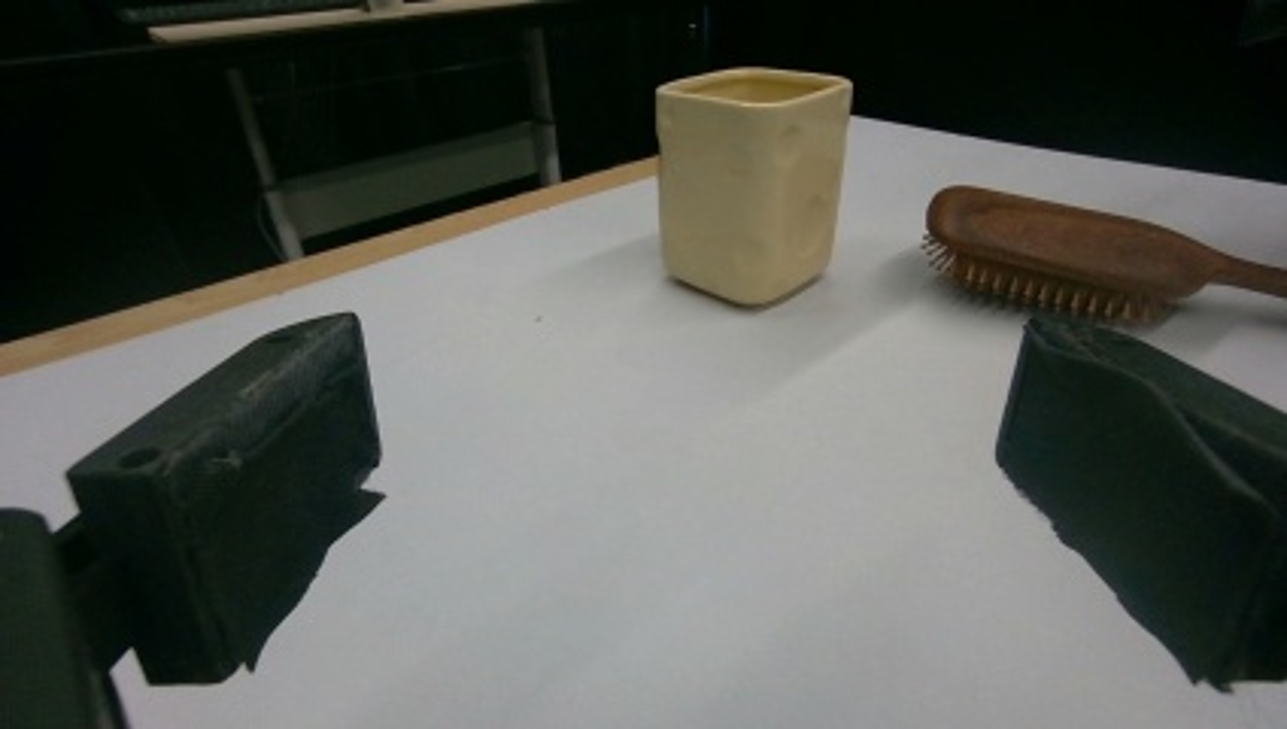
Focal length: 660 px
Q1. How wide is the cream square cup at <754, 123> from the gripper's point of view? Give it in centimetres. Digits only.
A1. 10

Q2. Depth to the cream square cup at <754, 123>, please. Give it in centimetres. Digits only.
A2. 31

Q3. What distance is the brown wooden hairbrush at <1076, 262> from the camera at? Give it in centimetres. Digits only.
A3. 32

